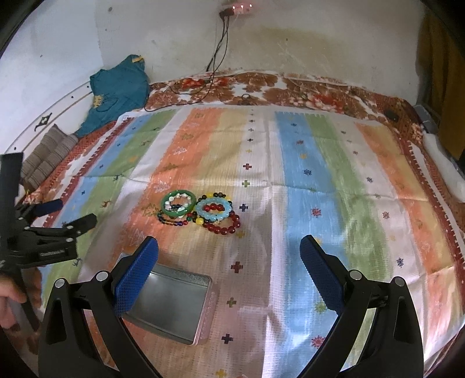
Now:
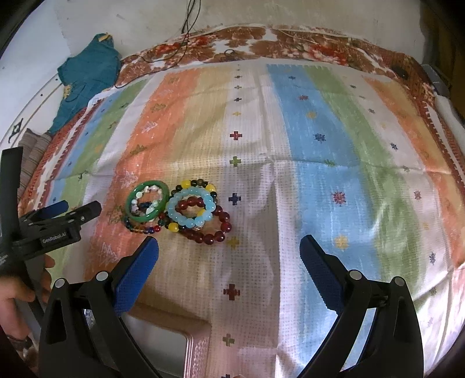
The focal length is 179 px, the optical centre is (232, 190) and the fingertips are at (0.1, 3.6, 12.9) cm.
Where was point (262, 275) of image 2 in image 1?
[259, 255]
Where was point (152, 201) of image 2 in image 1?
[182, 204]
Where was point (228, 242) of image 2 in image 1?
[237, 234]
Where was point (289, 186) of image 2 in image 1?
[281, 202]
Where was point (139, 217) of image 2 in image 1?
[172, 212]
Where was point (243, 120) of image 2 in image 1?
[253, 156]
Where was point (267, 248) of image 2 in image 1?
[263, 239]
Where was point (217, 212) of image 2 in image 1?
[231, 214]
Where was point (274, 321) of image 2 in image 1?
[266, 287]
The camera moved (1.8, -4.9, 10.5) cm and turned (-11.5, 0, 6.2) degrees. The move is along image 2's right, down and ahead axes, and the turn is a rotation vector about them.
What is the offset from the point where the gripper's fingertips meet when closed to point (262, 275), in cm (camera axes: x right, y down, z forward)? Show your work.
Match in image 1: (259, 255)
Lens distortion: too large to triangulate
Depth by eye ≈ 17.5 cm
Right of the camera ≈ 3.2 cm
Down from the camera ≈ 9.2 cm
Offset = (right, down, depth) - fingertips = (3.2, 9.2, 17.5) - (0.1, 3.6, 12.9) = (3.1, 5.6, 4.6) cm
Between the fingers? no
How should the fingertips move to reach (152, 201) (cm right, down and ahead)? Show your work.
Match in image 1: (182, 204)
Lens distortion: too large to triangulate
Depth by eye ≈ 24.8 cm
Right of the camera ≈ -11.9 cm
Down from the camera ≈ 1.7 cm
Offset = (right, down, depth) - fingertips = (-11.9, 1.7, 24.8) - (0.1, 3.6, 12.9) = (-12.0, -1.9, 11.9) cm
Between the fingers? no
